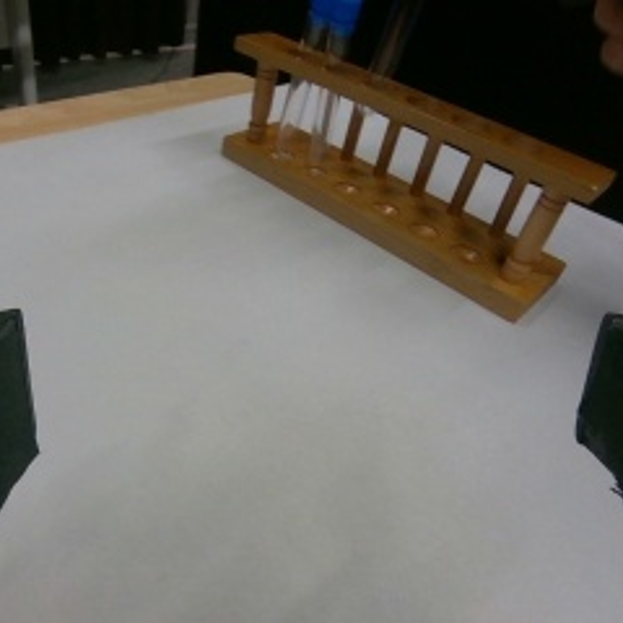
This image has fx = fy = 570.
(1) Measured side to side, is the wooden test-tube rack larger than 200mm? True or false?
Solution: false
